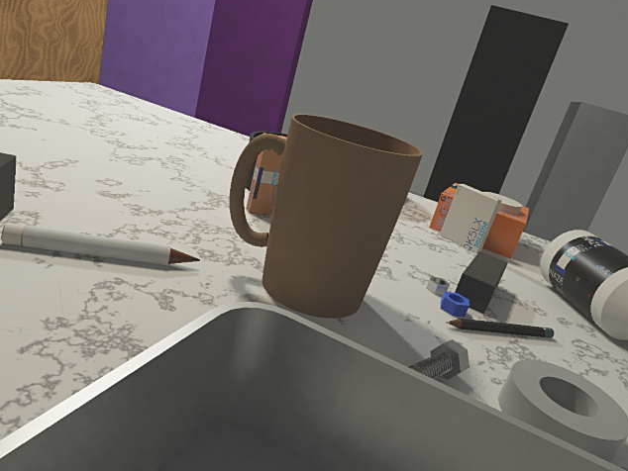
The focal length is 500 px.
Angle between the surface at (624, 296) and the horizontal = 71°
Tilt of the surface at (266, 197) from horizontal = 90°
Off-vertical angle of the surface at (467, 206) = 0°
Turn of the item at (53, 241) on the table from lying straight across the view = 12°
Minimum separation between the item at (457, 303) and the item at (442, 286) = 1 centimeter
